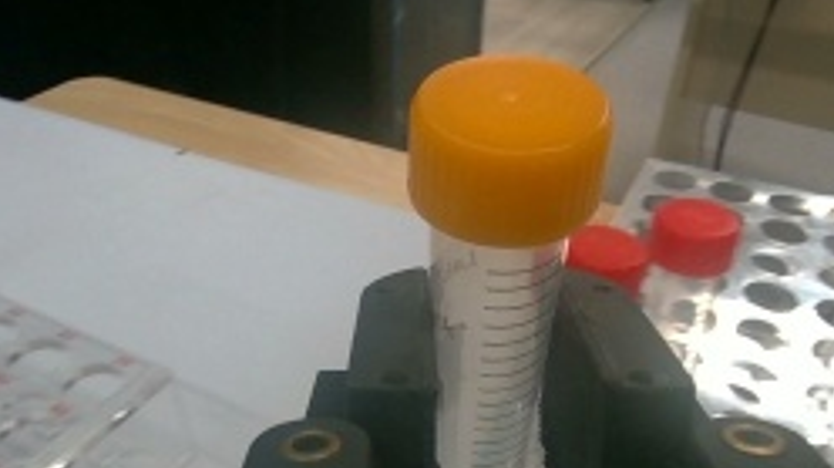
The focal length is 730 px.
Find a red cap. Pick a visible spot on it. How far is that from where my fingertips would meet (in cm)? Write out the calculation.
Where the fingertips would meet: pixel (494, 382), depth ≈ 11.2 cm
Red cap: pixel (697, 227), depth ≈ 17.0 cm
Forward = object depth - fingertip depth = 17.0 - 11.2 = 5.8 cm
Right of the fingertips ≈ 5.2 cm
Down from the fingertips ≈ -3.3 cm
Distance = √(forward² + right² + down²) = √(5.8² + 5.2² + (-3.3)²) = 8.5 cm
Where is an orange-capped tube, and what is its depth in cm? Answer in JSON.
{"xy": [509, 126], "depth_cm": 6.6}
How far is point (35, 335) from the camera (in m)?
0.233
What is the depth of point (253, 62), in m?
1.385
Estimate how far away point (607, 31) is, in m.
2.816
